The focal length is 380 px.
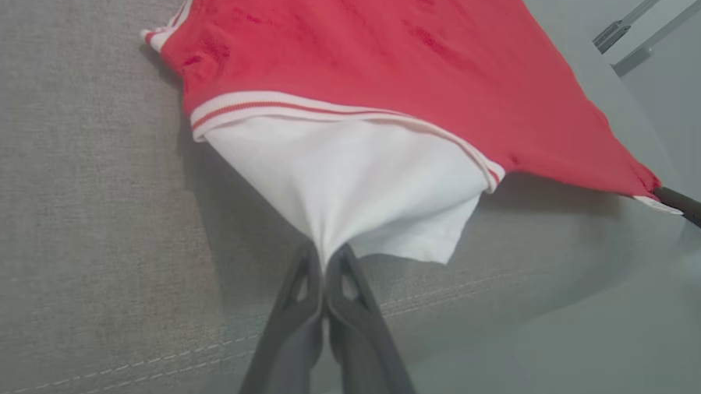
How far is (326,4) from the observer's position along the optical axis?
0.246 meters

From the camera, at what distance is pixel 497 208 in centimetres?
27.8

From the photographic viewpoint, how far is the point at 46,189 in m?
0.144

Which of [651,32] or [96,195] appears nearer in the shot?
[96,195]

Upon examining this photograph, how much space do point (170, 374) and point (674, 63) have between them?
151.9 cm

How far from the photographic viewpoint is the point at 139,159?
0.546 ft

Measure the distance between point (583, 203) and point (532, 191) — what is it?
0.070 metres

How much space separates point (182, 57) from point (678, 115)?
1.449 metres

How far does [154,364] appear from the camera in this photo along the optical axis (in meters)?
0.148

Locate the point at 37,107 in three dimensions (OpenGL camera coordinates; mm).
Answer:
(-130, 38, -152)

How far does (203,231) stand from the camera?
0.560 ft

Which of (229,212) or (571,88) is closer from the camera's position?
(229,212)

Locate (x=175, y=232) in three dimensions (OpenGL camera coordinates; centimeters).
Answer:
(-7.7, -1.6, -16.4)

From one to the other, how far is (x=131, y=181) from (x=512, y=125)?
0.854 ft

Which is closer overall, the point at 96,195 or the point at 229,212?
the point at 96,195

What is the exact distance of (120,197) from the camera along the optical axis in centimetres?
15.7

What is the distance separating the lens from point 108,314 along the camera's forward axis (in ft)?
0.471
